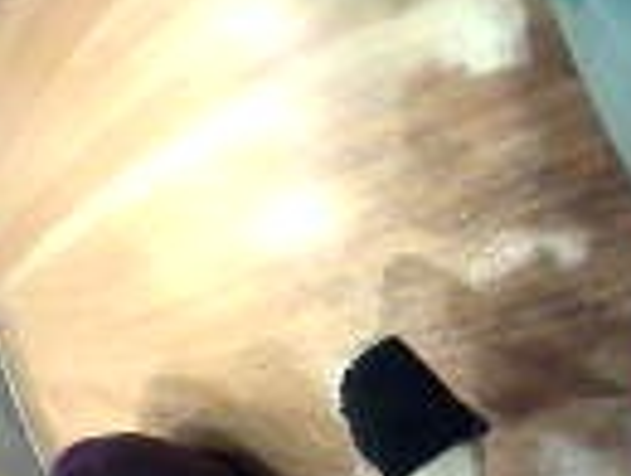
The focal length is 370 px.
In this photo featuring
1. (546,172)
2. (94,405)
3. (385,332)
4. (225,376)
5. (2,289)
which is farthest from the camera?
(2,289)

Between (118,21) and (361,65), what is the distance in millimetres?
114

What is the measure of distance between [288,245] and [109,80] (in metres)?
0.110

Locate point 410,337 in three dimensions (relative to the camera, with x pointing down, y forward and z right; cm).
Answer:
(2.5, 8.9, 2.4)

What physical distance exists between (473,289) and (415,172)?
0.031 metres

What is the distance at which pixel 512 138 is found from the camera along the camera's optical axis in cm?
7.4

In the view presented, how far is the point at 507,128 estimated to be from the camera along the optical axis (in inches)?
2.93

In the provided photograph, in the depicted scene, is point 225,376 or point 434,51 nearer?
point 434,51

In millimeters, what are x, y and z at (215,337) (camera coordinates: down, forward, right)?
(35, 122, -35)

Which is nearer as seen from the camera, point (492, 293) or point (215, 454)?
point (492, 293)

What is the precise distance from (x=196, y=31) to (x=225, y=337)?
10.5 centimetres

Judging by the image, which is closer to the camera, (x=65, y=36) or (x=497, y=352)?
(x=497, y=352)

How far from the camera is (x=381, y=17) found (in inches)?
3.31

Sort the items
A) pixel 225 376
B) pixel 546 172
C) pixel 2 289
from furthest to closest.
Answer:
pixel 2 289 > pixel 225 376 > pixel 546 172

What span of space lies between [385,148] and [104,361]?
0.170 meters

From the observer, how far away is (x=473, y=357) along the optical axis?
8.2 centimetres

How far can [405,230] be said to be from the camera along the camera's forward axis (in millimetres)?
88

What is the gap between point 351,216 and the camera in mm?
94

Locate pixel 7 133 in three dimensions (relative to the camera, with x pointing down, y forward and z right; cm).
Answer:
(-7.9, 20.1, -21.2)

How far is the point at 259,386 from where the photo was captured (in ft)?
0.378

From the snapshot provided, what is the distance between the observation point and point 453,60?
78 mm

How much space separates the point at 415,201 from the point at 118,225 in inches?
4.72

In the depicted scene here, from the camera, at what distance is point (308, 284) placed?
0.335 feet
